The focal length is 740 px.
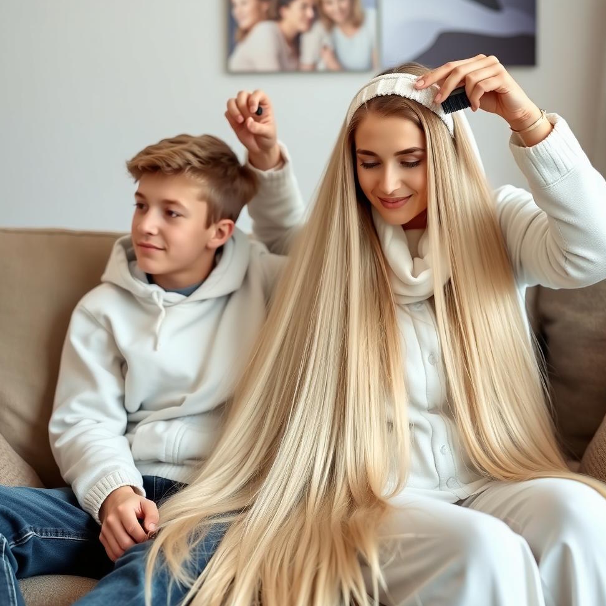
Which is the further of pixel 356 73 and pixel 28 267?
pixel 356 73

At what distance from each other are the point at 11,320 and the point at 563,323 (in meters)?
1.05

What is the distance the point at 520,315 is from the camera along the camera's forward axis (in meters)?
1.25

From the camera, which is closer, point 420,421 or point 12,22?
point 420,421

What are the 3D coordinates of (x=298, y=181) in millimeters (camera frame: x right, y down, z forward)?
(-13, -331, 2023)

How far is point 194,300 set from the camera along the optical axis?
1.37 metres

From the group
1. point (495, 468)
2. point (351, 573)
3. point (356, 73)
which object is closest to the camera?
point (351, 573)

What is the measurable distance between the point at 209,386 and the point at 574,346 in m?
0.67

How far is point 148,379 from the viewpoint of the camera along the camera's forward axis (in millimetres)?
1327

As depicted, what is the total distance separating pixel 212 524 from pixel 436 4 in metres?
1.45

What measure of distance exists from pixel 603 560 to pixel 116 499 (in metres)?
0.71

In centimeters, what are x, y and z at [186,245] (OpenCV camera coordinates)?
(-21, -10, 134)

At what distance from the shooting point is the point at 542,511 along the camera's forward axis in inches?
39.3

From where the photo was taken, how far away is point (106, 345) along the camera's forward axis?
1362 millimetres

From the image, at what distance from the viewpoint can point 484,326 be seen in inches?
47.7

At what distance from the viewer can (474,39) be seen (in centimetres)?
192

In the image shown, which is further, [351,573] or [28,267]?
[28,267]

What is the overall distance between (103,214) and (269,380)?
100 cm

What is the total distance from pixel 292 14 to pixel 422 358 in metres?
1.10

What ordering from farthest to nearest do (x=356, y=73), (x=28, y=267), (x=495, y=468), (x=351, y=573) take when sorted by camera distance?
(x=356, y=73), (x=28, y=267), (x=495, y=468), (x=351, y=573)

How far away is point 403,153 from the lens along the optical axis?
1186mm

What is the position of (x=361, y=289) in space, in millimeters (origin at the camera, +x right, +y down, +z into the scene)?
(99, -23, 1248)

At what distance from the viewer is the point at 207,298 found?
1.38 meters
